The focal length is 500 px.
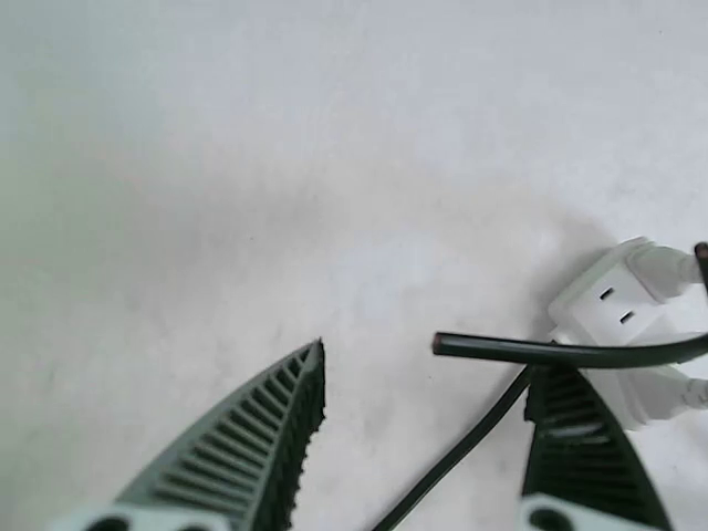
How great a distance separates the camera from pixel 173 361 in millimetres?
206

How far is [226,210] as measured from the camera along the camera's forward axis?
0.722ft

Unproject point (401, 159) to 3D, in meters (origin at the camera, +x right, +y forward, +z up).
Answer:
(0.022, 0.233, 0.050)

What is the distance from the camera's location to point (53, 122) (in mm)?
219

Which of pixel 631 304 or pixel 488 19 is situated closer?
pixel 631 304

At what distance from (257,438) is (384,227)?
14.5 cm

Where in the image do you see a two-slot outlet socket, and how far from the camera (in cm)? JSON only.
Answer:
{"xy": [608, 304], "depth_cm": 20.9}

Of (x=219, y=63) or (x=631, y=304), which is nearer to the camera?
(x=631, y=304)

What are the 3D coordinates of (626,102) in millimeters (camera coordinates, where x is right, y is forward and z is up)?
(137, 252, 82)

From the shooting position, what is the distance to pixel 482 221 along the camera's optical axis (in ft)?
0.761

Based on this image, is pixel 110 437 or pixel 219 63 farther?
pixel 219 63

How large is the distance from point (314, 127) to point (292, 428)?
164 mm

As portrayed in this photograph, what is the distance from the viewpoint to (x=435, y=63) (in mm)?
245

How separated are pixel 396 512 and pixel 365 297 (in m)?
0.089

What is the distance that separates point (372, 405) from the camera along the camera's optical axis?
0.694ft

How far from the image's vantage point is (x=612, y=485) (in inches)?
3.26

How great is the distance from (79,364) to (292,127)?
0.135m

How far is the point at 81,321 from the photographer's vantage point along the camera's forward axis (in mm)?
206
